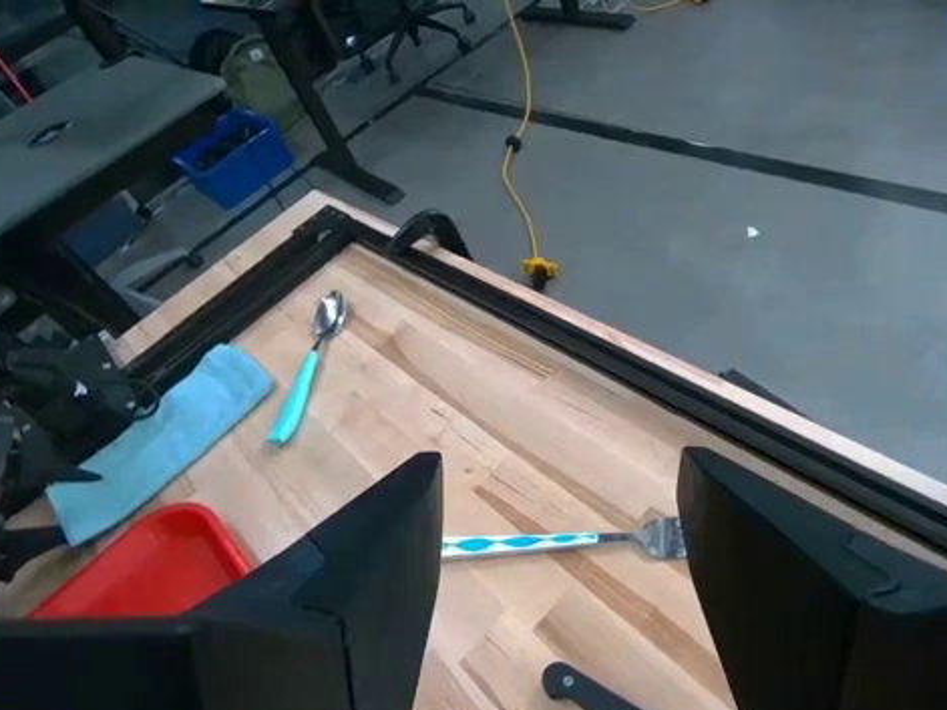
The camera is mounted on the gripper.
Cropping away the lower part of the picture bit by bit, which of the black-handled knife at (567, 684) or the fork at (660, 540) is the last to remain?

The fork

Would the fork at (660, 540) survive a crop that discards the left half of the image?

Yes

